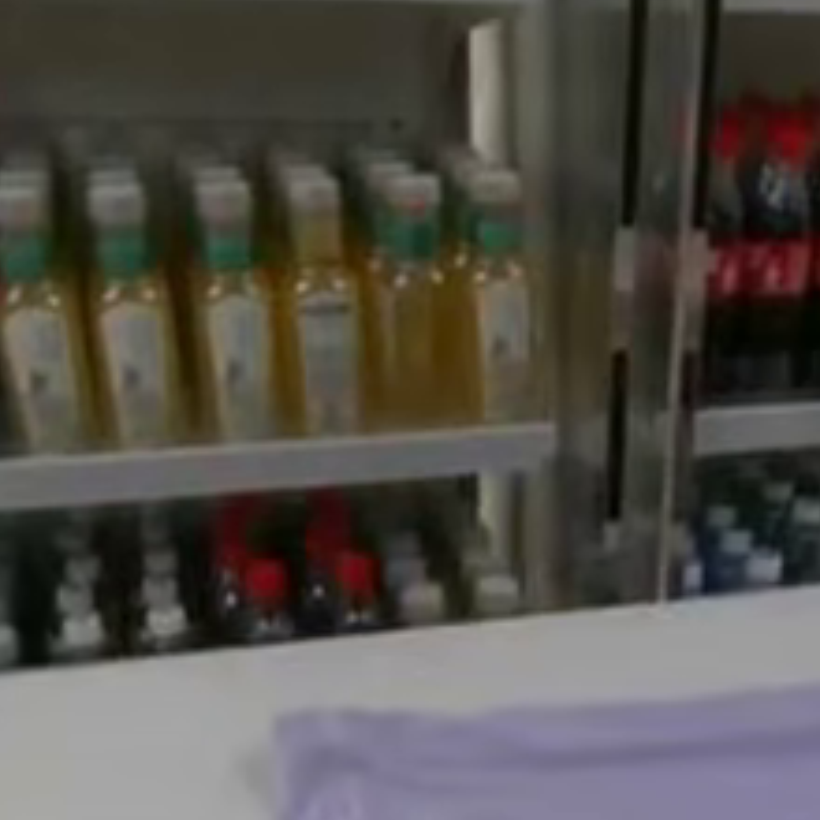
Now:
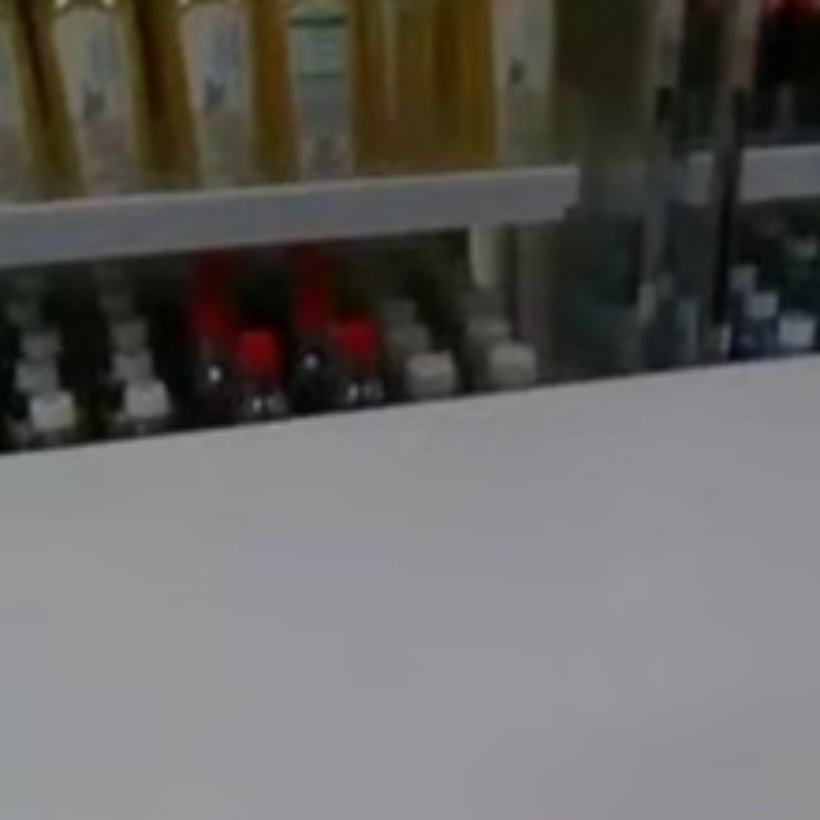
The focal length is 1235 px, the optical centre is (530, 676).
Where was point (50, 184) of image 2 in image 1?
[94, 440]
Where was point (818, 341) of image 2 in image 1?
[785, 575]
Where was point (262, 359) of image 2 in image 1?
[271, 587]
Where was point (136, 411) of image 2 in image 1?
[156, 631]
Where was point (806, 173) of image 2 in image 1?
[770, 428]
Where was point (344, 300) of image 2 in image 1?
[356, 534]
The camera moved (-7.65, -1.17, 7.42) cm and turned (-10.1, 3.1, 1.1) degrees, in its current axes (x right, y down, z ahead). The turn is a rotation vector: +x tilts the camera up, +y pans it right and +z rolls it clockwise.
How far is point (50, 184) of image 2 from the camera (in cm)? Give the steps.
Match in image 1: (94, 440)
Lens distortion: small
Corrected for the turn = (94, 440) rotated by (10.1, -3.1, -1.1) degrees = (-15, 206)
Shift in x = -15 - 50 = -65 px
Pixels from centre = -15 - 530 = -545 px
Depth = (focal length × move right - pixels from centre × move ahead) / shift = (1235 × (-7.65) - (-545) × 7.42) / (-65) = (-9447.75 - (-4043.9)) / (-65) = -5403.85 / (-65) = 83.1 cm
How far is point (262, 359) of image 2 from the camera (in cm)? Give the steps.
Match in image 1: (271, 587)
Lens distortion: small
Corrected for the turn = (271, 587) rotated by (10.1, -3.1, -1.1) degrees = (188, 366)
Shift in x = 188 - 262 = -74 px
Pixels from centre = 188 - 530 = -342 px
Depth = (focal length × move right - pixels from centre × move ahead) / shift = (1235 × (-7.65) - (-342) × 7.42) / (-74) = (-9447.75 - (-2537.64)) / (-74) = -6910.11 / (-74) = 93.4 cm
